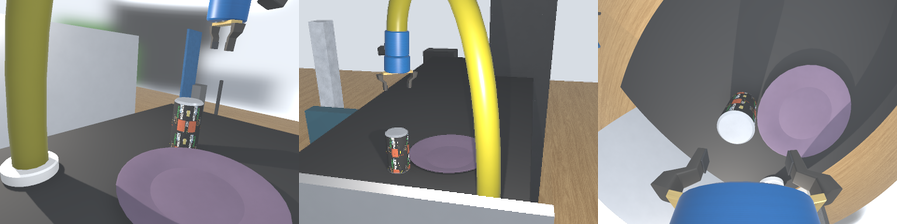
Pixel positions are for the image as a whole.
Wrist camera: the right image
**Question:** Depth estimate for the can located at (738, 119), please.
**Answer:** About 22.0 cm.

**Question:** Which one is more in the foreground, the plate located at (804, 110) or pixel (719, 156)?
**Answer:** The plate located at (804, 110).

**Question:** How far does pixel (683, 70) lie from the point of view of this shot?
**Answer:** About 31.5 cm.

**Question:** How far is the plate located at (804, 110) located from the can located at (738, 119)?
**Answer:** About 19.3 cm.

